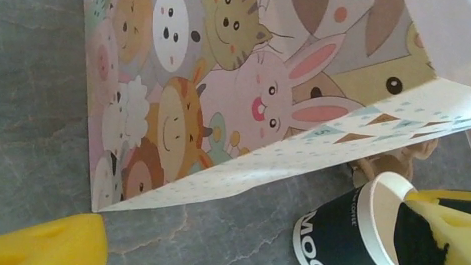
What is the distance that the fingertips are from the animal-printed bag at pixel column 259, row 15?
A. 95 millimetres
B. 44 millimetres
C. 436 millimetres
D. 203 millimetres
A
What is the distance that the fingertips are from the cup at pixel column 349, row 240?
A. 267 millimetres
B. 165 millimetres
A
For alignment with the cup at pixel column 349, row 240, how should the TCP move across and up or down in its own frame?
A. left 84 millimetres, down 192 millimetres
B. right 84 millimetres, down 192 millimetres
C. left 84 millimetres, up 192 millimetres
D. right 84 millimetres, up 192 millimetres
B
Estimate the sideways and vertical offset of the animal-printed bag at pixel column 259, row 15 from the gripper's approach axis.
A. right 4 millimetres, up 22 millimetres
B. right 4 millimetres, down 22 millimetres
A
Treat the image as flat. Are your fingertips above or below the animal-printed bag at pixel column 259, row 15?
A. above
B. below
B
